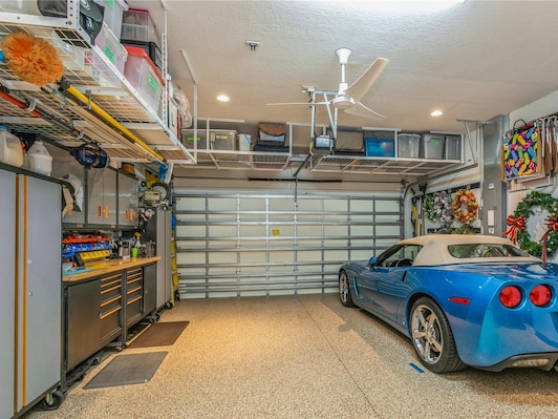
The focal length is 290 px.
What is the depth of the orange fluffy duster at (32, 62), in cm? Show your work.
Edge pixels: (0, 45), (64, 72)
Real size ~ 32.9 cm
Apparent size = sqrt((64 - 0)**2 + (72 - 45)**2) = 69 px
Distance from the camera = focal length * real size / apparent size = 290 * 32.9 / 69 = 138.3 cm
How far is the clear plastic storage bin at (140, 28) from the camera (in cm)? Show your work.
Edge pixels: (120, 34), (159, 34)
Real size ~ 30.5 cm
Apparent size = 159 - 120 = 39 px
Distance from the camera = focal length * real size / apparent size = 290 * 30.5 / 39 = 226.8 cm
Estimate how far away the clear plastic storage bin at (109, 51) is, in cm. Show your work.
Edge pixels: (104, 23), (122, 73)
Real size ~ 32.7 cm
Apparent size = sqrt((122 - 104)**2 + (73 - 23)**2) = 53 px
Distance from the camera = focal length * real size / apparent size = 290 * 32.7 / 53 = 178.9 cm
